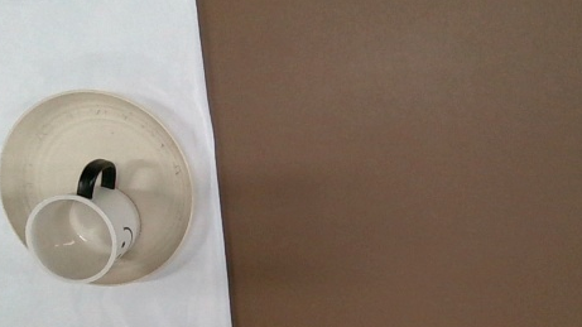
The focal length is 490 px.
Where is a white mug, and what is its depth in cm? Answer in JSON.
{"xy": [75, 239], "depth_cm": 59.4}
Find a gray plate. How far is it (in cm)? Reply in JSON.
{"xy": [63, 138], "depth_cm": 56.7}
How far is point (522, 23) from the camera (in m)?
0.528
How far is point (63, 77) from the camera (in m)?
0.554
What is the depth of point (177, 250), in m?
0.585
